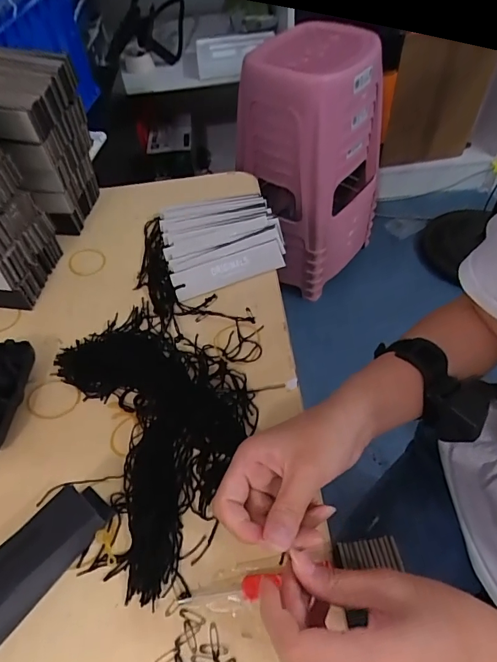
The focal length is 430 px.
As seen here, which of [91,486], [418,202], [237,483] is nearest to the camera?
[237,483]

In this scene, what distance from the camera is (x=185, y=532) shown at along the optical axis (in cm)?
32.8

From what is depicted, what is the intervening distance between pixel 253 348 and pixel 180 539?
0.179 meters

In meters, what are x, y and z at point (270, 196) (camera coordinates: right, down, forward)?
(0.071, -0.440, 1.415)

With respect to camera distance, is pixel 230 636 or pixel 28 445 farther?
pixel 28 445

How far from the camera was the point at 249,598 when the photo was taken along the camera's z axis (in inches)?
11.63

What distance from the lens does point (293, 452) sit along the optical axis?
0.928 ft

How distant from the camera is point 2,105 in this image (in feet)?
1.354

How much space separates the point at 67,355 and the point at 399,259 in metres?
1.236

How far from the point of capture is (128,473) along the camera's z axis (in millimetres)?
354

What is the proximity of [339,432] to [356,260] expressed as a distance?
1186 millimetres

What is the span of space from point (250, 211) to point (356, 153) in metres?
0.733

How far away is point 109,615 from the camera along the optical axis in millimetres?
299

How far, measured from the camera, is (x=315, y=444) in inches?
11.33

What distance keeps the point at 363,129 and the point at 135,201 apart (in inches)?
29.27

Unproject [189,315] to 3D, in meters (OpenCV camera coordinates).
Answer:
(-0.061, -0.016, 0.454)

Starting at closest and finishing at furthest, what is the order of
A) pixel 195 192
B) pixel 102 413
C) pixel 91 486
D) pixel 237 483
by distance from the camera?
1. pixel 237 483
2. pixel 91 486
3. pixel 102 413
4. pixel 195 192

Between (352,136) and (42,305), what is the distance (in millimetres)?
870

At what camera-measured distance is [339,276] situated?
135.5 centimetres

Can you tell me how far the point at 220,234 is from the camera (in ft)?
1.640

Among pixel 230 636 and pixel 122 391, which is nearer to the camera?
pixel 230 636

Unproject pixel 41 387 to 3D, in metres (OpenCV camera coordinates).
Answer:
(-0.201, 0.055, 0.420)

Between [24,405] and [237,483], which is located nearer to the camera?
[237,483]
